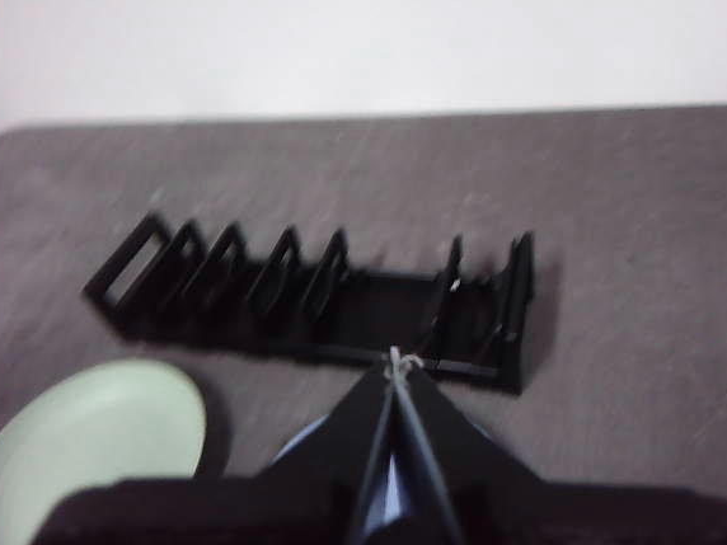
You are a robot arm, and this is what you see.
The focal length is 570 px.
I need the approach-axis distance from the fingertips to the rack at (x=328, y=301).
about 15.2in
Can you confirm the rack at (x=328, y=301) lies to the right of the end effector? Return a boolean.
false
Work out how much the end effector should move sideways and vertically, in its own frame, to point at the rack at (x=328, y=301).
2.7in left and 6.5in down
